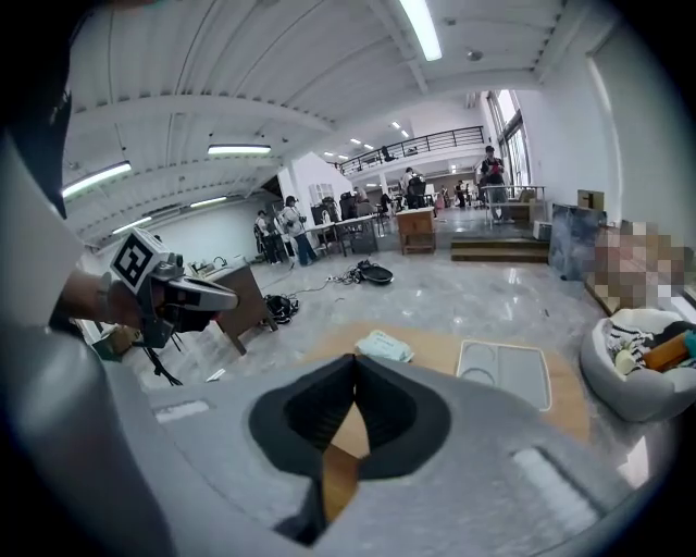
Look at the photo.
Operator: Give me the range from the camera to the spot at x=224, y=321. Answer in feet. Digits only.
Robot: 4.1
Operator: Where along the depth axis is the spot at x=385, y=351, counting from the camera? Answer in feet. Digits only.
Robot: 1.8
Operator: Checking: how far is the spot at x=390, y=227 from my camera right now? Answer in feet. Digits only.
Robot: 12.9
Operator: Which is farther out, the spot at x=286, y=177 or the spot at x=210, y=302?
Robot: spot at x=286, y=177
